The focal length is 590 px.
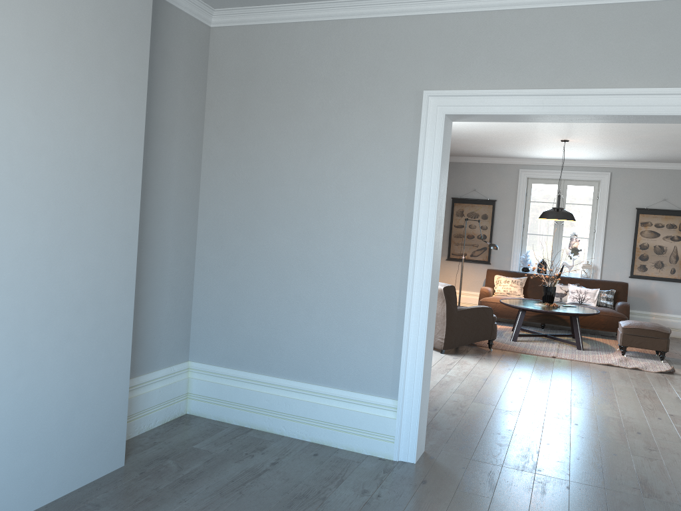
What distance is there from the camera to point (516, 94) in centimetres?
324

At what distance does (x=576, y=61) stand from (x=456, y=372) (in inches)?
139

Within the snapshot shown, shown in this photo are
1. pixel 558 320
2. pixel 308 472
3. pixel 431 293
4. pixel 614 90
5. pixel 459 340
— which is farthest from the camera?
pixel 558 320

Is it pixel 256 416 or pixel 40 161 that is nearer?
pixel 40 161

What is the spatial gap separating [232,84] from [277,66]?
1.14 feet

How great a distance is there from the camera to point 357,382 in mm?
3658

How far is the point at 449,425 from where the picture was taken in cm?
425

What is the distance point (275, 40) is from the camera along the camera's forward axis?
383 cm

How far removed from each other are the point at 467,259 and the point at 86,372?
8.43 m

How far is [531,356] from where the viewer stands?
694 cm

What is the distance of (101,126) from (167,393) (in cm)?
185

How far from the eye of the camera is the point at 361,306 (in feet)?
11.9

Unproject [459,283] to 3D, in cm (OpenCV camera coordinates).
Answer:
(214, 57, 1062)

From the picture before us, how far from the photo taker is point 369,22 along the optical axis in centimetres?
359

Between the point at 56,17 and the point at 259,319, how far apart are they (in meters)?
2.12

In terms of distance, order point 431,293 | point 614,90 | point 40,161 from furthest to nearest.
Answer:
point 431,293, point 614,90, point 40,161

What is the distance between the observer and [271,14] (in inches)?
150

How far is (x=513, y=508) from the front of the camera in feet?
9.94

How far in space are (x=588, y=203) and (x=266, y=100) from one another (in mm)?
7566

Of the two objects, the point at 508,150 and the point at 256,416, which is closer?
the point at 256,416

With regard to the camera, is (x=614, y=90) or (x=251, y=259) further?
(x=251, y=259)

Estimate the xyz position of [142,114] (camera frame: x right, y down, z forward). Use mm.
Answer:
(-1030, -716, 3072)

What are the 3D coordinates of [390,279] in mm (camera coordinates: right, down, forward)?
(304, 170, 3569)
